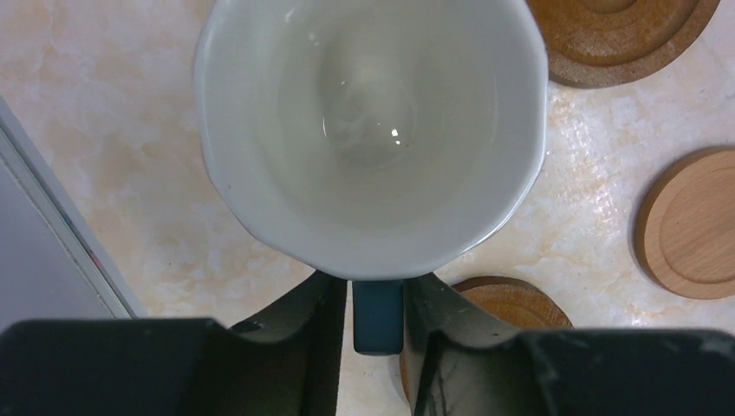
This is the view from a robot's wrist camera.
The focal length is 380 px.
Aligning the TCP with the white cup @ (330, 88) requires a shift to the left.
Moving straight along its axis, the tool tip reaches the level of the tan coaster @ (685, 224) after 4.8 centimetres.
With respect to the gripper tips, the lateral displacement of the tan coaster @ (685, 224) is 17.8 centimetres to the right.
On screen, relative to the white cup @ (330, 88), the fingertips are lower.
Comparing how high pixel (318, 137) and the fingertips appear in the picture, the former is higher.
